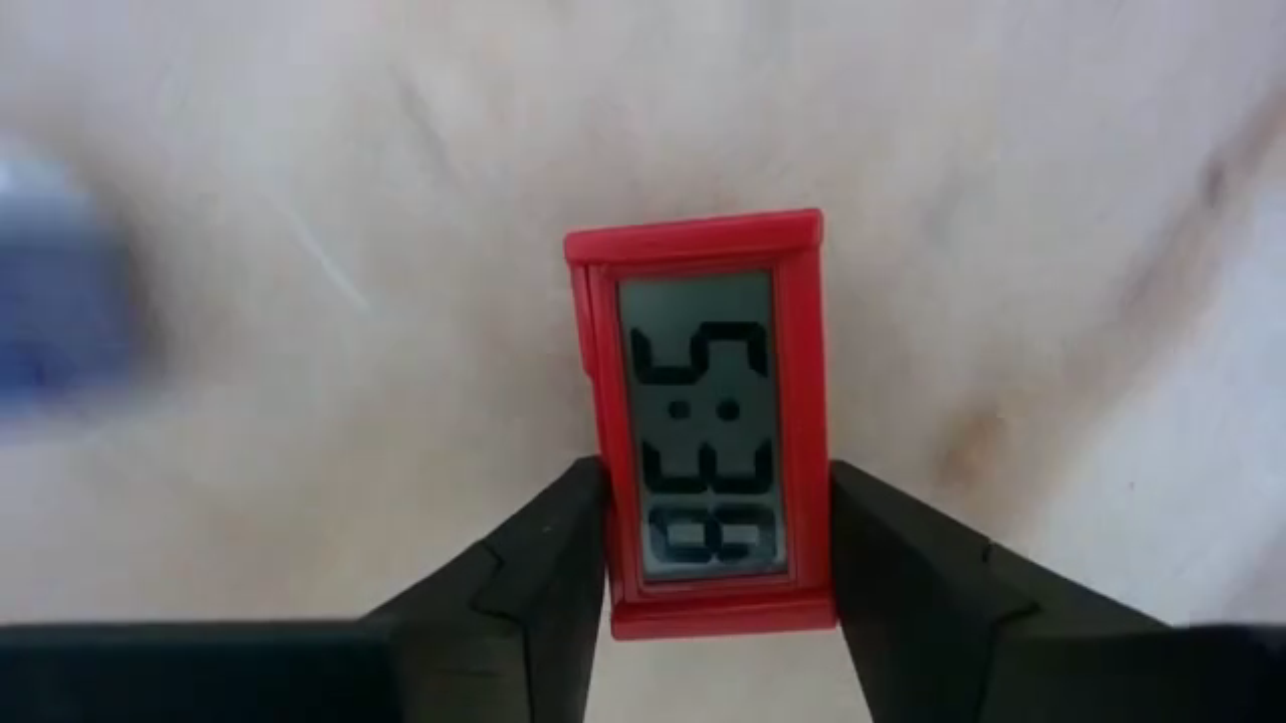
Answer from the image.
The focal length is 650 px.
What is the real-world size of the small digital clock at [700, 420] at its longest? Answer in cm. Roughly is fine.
~6 cm
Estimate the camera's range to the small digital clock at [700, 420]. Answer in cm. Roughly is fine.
~9 cm
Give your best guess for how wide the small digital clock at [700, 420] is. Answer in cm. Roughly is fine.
~3 cm
